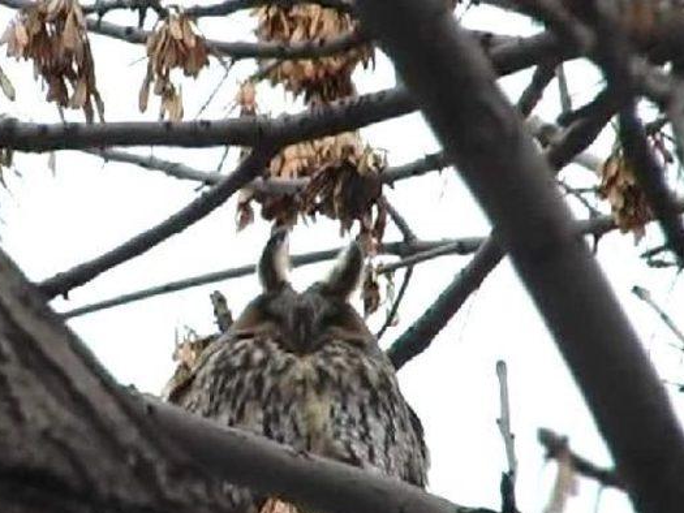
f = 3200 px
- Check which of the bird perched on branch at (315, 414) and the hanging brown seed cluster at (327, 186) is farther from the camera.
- the bird perched on branch
